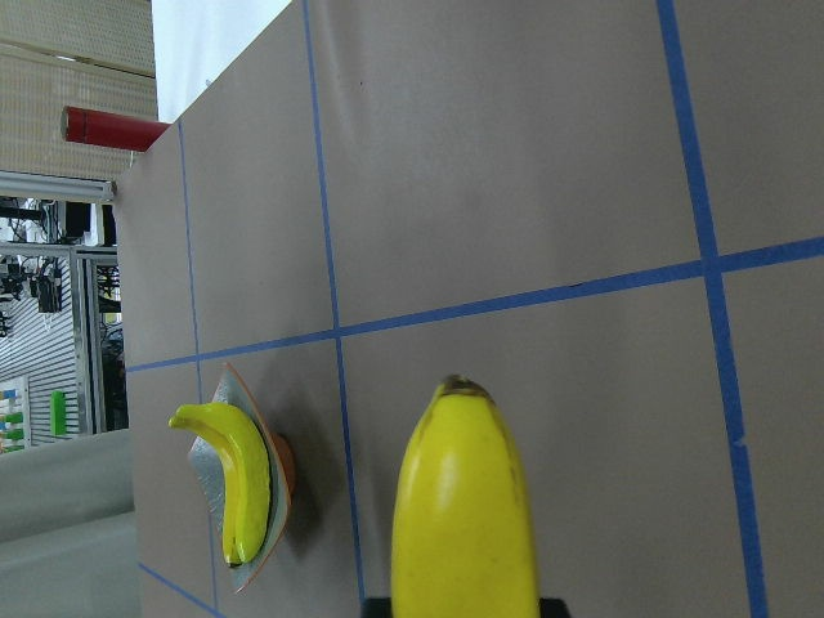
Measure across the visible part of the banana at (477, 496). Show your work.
Actual span ≈ 3.3 cm
Endpoints: (397, 496), (527, 496)
Span in the image = 527 − 397 = 130 px
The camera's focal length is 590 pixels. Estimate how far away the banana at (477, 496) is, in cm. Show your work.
Depth = focal length × actual span / span in the image = 590 × 3.3 / 130 = 15.0 cm
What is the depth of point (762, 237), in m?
0.332
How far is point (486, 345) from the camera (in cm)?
49.0
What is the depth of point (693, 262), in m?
0.361
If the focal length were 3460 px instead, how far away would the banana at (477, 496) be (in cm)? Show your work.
Depth = focal length × actual span / span in the image = 3460 × 3.3 / 130 = 87.8 cm
